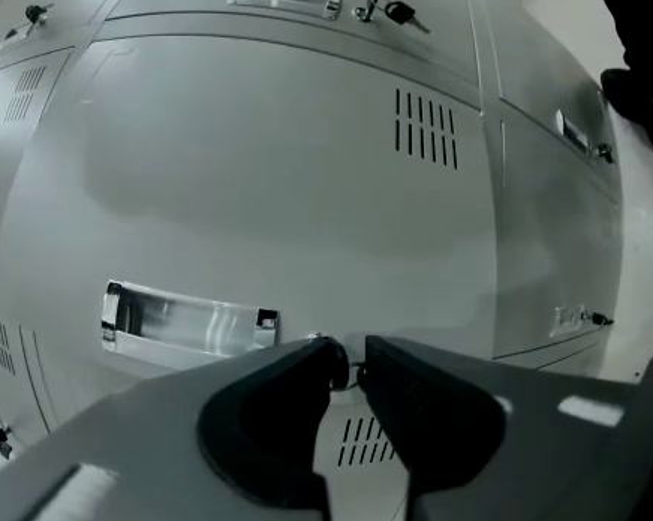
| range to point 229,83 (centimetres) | 14 |
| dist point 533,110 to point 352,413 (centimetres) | 40 |
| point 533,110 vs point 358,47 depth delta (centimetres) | 3 |
